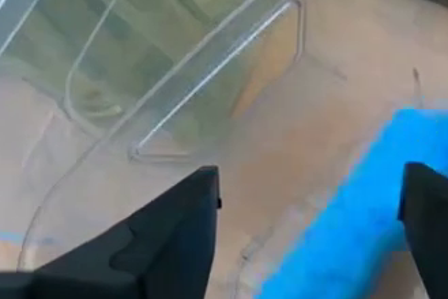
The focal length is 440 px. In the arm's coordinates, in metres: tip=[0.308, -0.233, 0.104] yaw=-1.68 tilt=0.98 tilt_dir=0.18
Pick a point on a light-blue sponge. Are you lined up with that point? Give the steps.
Light-blue sponge: at (372, 215)
Spot straight below the gripper: (372, 253)
Error right in the image ~ 0.002 m
Error up in the image ~ 0.014 m
Image right, in the arm's axes = (cos(yaw), sin(yaw)) = (cos(-1.68), sin(-1.68)) = (-0.109, -0.994)
Image up, in the arm's axes = (-sin(yaw), cos(yaw)) = (0.994, -0.109)
Move = error right * image right + error up * image up = 0.002 * (-0.109, -0.994) + 0.014 * (0.994, -0.109) = (0.014, -0.004) m
Target = tip + move = (0.308, -0.233) + (0.014, -0.004) = (0.322, -0.237) m
Distance to move = sqrt(0.014**2 + (-0.004)**2) = 0.015 m
Lined up (within 0.02 m)? 0.015 < 0.02, so yes
